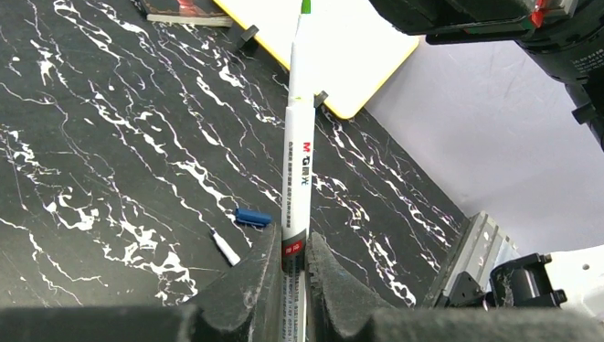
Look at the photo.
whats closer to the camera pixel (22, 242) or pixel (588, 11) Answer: Pixel (588, 11)
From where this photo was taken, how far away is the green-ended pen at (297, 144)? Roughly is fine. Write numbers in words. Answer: Thirteen centimetres
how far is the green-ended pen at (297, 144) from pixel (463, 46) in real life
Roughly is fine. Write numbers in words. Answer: Sixty-two centimetres
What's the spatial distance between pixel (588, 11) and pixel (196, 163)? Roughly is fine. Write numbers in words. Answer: Thirty-seven centimetres
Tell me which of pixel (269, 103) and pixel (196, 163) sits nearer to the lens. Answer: Pixel (196, 163)
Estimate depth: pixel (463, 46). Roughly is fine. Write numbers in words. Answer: Sixty-five centimetres
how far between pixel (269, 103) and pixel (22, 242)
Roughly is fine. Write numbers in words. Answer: Thirty-seven centimetres
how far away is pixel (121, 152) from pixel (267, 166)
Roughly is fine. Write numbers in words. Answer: Eighteen centimetres
